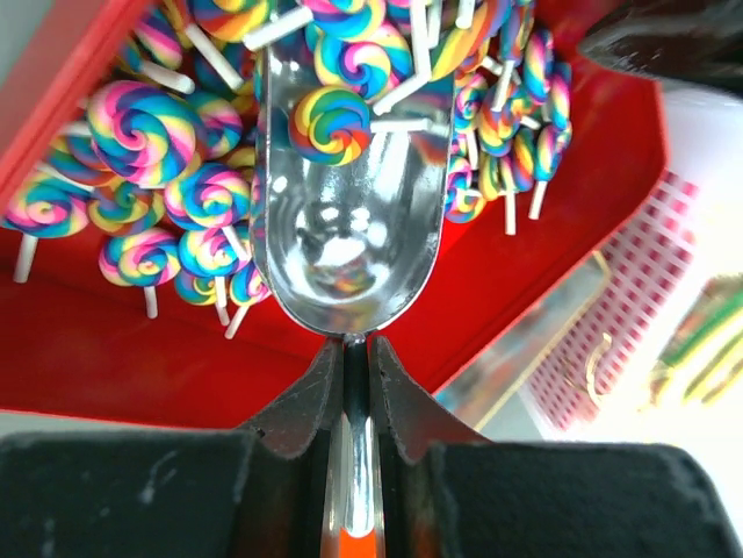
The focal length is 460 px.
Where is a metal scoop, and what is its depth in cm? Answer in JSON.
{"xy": [344, 237], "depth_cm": 12.6}
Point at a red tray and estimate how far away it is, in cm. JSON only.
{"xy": [84, 353], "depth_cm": 14.1}
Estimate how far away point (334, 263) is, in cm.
12.7
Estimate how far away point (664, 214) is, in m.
0.247
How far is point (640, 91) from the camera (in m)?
0.156
